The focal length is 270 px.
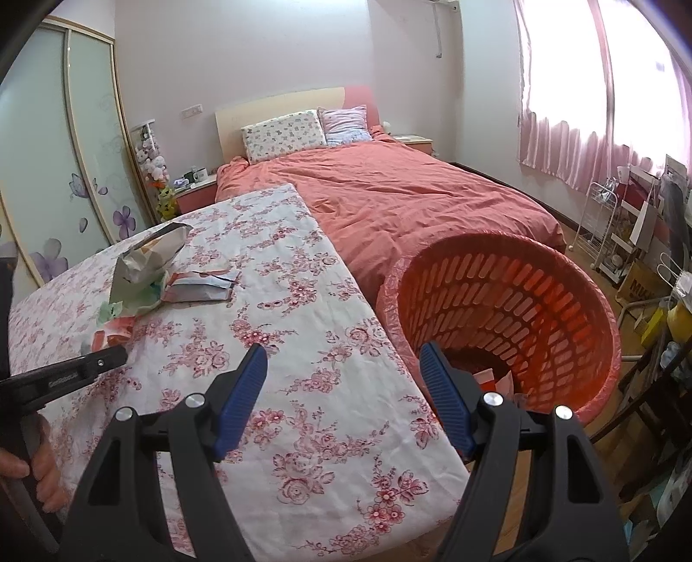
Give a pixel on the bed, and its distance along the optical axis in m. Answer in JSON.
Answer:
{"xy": [411, 194], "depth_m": 1.103}

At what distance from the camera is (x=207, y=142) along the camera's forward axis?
6.432ft

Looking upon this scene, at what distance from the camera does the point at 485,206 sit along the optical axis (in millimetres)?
953

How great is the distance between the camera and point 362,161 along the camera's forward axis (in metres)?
1.64

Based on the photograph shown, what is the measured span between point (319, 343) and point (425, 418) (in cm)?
9.9

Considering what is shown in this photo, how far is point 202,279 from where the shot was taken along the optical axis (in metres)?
0.26

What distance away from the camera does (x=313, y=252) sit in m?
0.31

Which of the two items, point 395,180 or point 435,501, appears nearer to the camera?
point 435,501

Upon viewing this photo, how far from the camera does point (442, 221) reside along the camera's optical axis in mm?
847

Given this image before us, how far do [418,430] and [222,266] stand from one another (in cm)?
28.1

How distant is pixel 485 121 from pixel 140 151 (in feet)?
11.26

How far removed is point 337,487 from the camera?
11.8 cm

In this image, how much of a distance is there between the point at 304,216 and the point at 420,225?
0.55 meters

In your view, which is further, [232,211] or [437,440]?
[232,211]

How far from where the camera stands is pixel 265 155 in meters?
1.94

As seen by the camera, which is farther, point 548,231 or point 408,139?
point 408,139

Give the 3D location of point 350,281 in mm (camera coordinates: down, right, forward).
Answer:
(-1, 5, 260)

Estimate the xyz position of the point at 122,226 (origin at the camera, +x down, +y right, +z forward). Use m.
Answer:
(-0.442, -1.743, 1.507)
